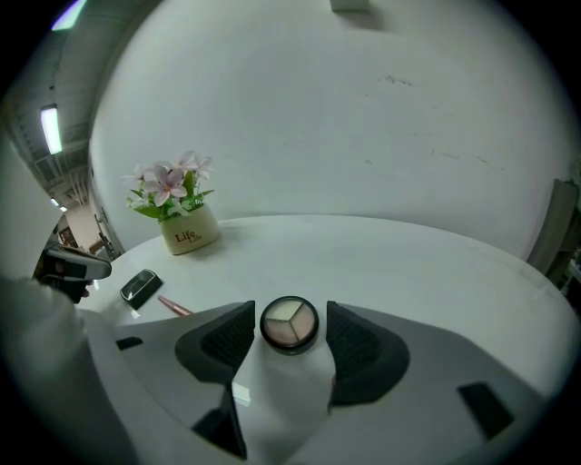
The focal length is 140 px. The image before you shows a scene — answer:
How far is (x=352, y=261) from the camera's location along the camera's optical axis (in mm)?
177

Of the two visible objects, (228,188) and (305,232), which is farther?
(228,188)

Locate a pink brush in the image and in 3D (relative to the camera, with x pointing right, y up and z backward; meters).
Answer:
(172,305), at (-0.138, -0.086, -0.121)

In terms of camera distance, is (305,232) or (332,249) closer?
(332,249)

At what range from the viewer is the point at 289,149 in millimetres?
280

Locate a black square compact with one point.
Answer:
[141,287]

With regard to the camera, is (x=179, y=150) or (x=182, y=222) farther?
(x=179, y=150)

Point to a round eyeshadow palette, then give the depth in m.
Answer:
(289, 322), 0.092 m

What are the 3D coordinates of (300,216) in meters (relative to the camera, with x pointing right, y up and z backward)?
(0.027, 0.041, -0.336)

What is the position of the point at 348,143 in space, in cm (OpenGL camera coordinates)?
(12.0, 18.6, -24.2)

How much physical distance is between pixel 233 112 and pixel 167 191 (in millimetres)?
262

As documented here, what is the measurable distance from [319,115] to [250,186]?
237mm

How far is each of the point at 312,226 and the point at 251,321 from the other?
0.222 metres

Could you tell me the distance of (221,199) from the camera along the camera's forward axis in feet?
1.280

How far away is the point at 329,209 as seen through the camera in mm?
322

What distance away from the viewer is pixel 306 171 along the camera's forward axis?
0.294 m

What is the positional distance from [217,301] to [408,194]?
40.7 cm

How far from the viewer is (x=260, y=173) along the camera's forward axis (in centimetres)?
32.5

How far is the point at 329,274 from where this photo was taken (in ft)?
0.533

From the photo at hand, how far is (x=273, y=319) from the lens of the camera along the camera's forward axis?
3.70 inches
